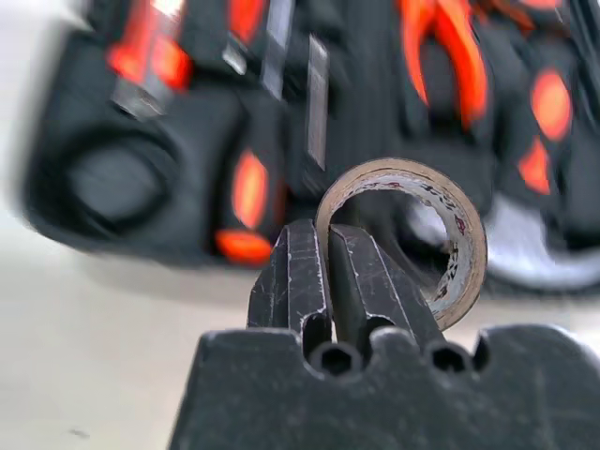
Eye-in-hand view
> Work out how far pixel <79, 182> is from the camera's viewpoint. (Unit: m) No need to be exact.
~0.16m
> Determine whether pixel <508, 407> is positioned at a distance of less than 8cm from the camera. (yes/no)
Yes
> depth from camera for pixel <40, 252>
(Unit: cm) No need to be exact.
~17cm
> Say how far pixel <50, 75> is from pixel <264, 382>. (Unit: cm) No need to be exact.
~18cm
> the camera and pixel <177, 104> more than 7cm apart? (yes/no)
Yes
